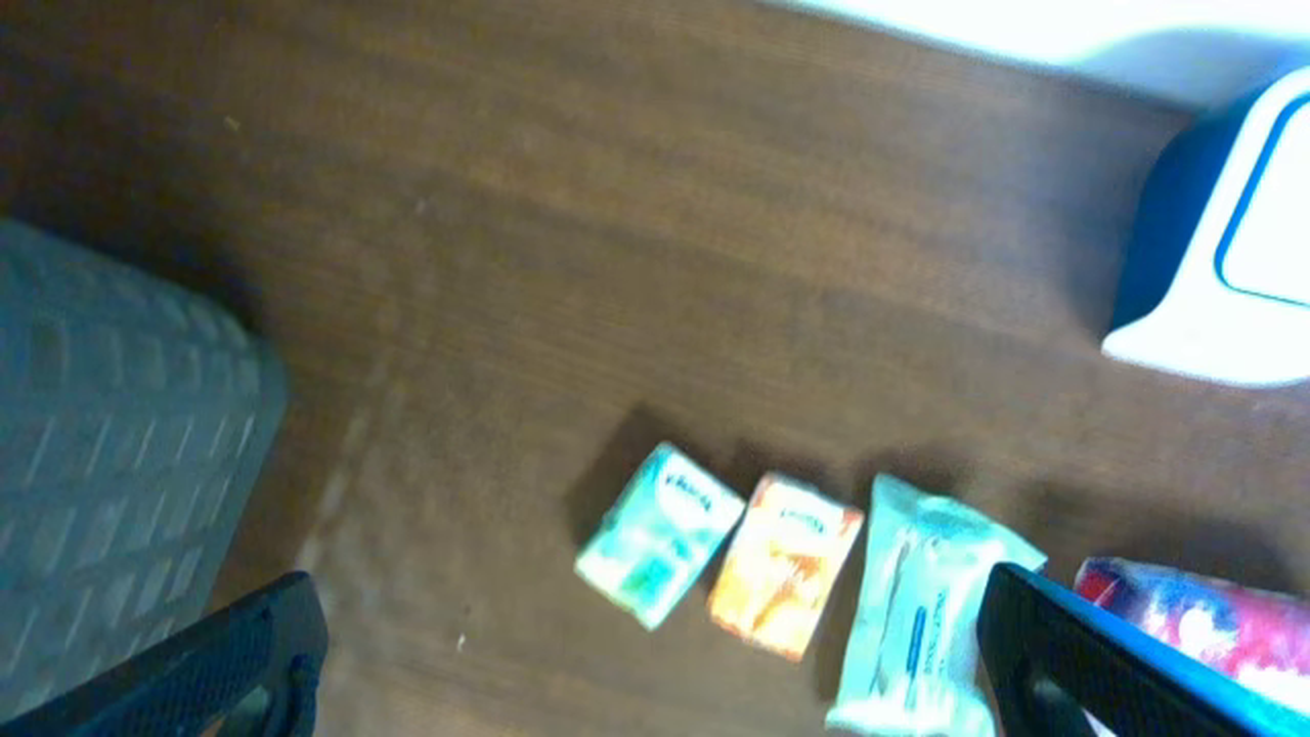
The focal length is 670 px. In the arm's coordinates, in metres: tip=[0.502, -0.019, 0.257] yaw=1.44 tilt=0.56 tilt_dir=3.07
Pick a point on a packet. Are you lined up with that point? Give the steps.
Packet: pixel (799, 531)
Spot straight below the gripper: (675, 484)
Offset right in the image ≈ 0.062 m
Offset up in the image ≈ -0.023 m
Image right, in the arm's axes = (cos(yaw), sin(yaw)) = (cos(1.44), sin(1.44)) = (0.130, 0.991)
Image up, in the arm's axes = (-sin(yaw), cos(yaw)) = (-0.991, 0.130)
Move = offset right * image right + offset up * image up = 0.062 * (0.130, 0.991) + (-0.023) * (-0.991, 0.130) = (0.031, 0.058) m
Goal = tip + move = (0.502, -0.019) + (0.031, 0.058) = (0.533, 0.039) m
Distance to move = sqrt(0.031^2 + 0.058^2) = 0.066 m
Lined up (within 0.02 m)? 0.066 >= 0.02, so no
